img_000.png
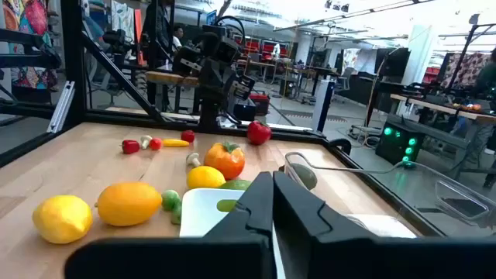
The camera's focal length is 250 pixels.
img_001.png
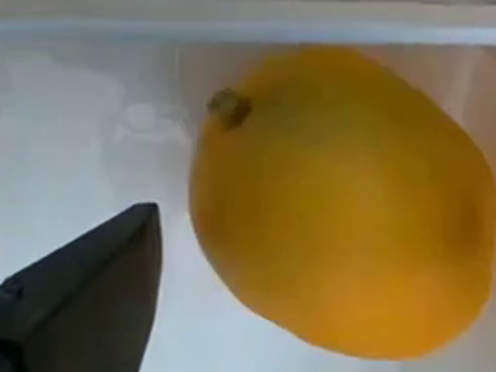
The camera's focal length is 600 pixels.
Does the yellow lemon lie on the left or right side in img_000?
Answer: left
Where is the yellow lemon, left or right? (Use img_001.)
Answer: right
